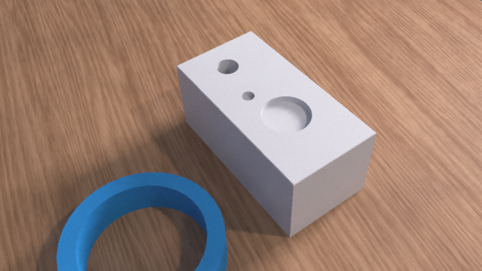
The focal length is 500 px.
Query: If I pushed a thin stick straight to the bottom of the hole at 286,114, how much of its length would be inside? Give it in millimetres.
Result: 4
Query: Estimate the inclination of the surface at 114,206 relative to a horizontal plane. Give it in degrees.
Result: 90
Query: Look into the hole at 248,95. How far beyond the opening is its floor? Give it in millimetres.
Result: 4
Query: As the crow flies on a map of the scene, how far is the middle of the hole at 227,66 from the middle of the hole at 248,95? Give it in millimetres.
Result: 32
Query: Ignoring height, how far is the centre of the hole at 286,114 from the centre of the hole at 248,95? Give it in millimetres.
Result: 29
